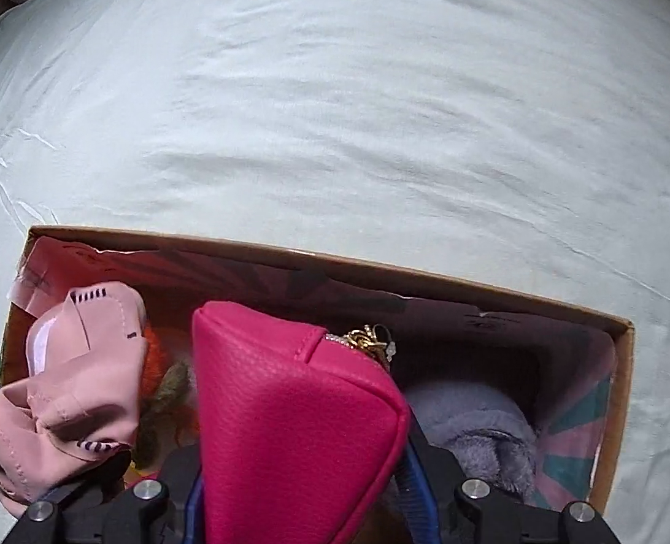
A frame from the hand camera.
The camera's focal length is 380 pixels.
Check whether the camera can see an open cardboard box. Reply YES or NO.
YES
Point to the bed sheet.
column 338, row 106
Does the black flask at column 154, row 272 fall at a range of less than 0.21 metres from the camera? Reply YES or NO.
I can't answer that: there isn't a black flask in the photo.
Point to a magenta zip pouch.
column 289, row 425
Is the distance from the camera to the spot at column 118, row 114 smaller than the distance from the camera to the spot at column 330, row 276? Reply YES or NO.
NO
